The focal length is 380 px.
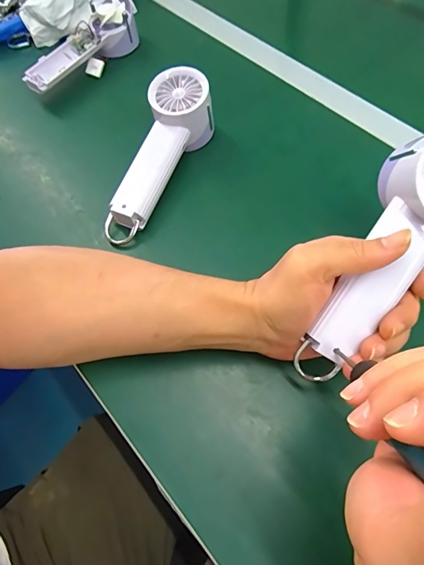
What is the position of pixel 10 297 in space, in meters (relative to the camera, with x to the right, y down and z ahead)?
(-0.146, 0.011, 0.273)

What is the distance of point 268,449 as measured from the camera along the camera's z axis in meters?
0.295

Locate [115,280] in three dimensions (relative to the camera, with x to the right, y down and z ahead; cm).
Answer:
(-7.4, -0.2, 29.1)

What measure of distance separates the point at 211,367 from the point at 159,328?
0.067 m

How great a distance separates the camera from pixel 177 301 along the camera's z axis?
0.283 metres

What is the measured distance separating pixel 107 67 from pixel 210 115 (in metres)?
0.208

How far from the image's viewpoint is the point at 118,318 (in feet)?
0.920

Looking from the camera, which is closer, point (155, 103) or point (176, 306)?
point (176, 306)

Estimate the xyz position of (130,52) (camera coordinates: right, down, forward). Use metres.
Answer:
(-0.113, -0.320, 0.524)

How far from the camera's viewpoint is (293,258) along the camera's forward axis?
0.816 feet

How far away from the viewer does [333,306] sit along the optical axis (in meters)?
0.265

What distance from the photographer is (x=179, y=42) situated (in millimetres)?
554

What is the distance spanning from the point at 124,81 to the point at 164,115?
6.82 inches

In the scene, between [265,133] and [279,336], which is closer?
[279,336]

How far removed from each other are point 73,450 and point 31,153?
366mm

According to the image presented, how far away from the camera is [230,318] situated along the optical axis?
27.9cm

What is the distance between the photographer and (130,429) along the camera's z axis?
1.004 feet

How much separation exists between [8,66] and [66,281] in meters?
0.444

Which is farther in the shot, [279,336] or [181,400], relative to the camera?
[181,400]

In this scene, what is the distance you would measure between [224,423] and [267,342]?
0.251 feet

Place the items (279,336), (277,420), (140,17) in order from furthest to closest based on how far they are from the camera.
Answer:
(140,17), (277,420), (279,336)

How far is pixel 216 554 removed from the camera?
0.269 m

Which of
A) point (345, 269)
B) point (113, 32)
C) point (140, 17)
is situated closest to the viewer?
point (345, 269)
